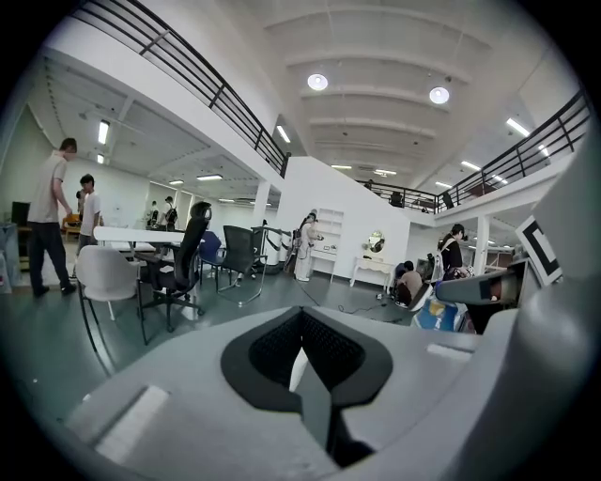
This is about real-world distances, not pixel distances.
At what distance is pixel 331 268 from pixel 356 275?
0.742 meters

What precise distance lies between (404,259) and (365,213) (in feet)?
5.628

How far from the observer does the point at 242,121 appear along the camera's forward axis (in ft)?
8.478

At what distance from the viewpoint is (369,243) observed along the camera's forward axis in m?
3.729

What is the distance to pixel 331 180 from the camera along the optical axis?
13.663 feet

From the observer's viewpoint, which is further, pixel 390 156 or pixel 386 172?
pixel 386 172

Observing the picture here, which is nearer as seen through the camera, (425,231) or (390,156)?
(425,231)

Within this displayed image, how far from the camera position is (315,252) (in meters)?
3.452

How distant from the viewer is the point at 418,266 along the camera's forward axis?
215.18 inches

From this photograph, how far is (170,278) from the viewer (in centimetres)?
94.9

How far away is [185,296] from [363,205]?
4.410 meters

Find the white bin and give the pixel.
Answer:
[295,371]

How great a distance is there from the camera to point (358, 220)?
12.662 ft

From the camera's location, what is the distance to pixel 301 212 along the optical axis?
14.315 feet

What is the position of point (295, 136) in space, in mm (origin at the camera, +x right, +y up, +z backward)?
(-160, 4282, -5335)

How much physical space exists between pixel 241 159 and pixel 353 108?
504.3 cm

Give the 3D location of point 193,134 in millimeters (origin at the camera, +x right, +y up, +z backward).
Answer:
(-2111, 2052, -2089)

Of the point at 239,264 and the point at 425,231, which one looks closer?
the point at 239,264
